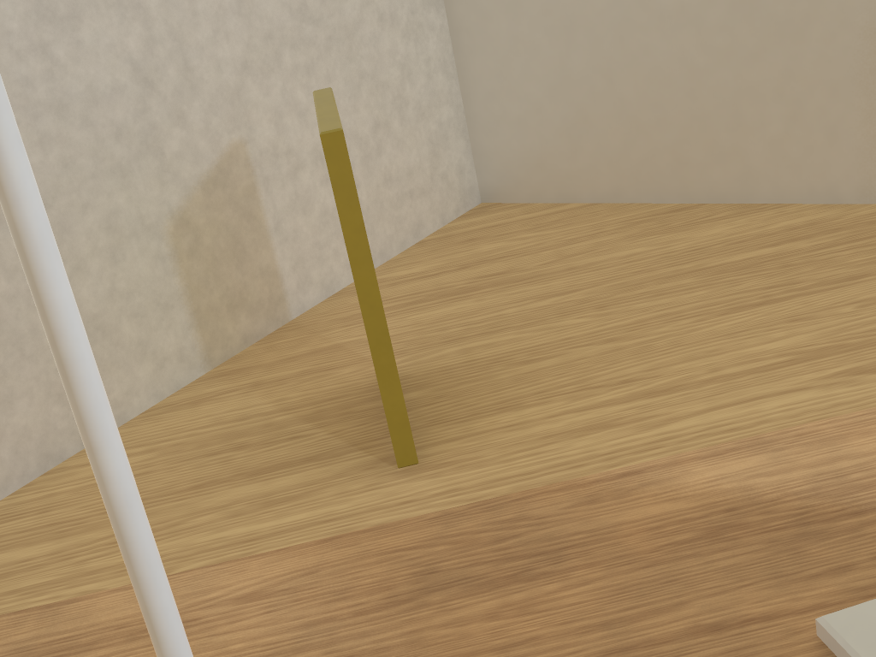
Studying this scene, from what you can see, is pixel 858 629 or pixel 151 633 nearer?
pixel 151 633

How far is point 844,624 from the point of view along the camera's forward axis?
0.460 m

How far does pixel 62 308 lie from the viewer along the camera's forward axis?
27.6cm

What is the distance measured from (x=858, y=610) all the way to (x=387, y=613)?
210 mm

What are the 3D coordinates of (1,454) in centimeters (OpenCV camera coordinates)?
(-105.4, 30.4, 281.1)

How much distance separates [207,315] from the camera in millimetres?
3319

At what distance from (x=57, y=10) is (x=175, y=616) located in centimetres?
282.1

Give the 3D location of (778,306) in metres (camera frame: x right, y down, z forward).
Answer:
(0.871, -0.056, 2.984)

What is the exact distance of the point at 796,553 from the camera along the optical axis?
529 mm

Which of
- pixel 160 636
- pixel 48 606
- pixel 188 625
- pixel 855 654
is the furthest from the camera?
pixel 48 606

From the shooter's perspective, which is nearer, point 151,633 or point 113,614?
point 151,633

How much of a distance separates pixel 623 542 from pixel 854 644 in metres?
0.136

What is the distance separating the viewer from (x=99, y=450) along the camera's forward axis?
28.9cm

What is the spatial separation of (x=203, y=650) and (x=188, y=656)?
0.805 ft

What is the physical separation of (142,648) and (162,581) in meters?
0.277

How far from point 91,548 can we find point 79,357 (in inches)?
93.25

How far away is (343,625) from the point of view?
54.6 cm

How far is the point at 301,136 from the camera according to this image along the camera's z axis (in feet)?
11.756

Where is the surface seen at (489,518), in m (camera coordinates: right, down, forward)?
(0.027, 0.099, 0.608)

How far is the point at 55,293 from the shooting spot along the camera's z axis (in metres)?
0.274

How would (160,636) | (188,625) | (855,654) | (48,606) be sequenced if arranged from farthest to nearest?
1. (48,606)
2. (188,625)
3. (855,654)
4. (160,636)

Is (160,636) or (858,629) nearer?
(160,636)

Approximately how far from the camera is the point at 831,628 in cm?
46.1
